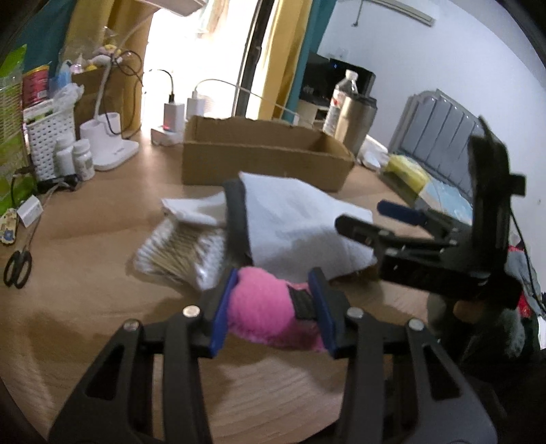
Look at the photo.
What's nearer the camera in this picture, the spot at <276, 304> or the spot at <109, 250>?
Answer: spot at <276, 304>
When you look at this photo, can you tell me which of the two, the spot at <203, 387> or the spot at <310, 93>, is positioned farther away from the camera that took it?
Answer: spot at <310, 93>
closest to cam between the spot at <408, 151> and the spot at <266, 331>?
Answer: spot at <266, 331>
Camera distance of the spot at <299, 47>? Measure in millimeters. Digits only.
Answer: 838
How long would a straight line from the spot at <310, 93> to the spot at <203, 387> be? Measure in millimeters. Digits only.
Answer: 1934
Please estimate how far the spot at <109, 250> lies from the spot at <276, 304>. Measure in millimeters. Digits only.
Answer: 186
